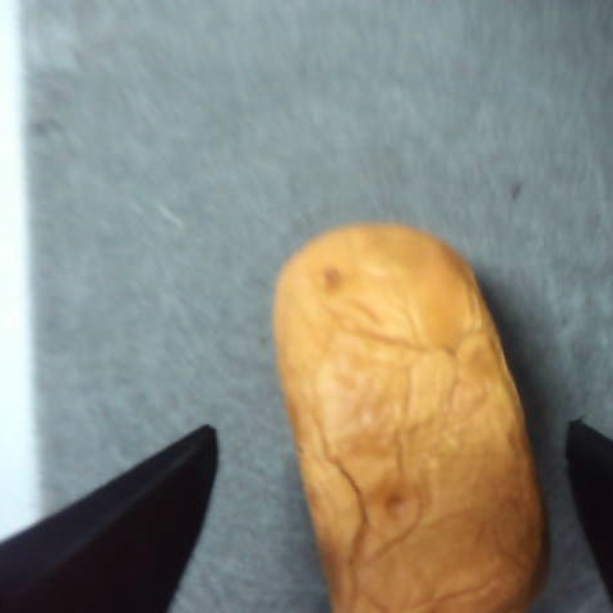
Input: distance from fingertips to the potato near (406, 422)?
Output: That's about 1.9 centimetres.
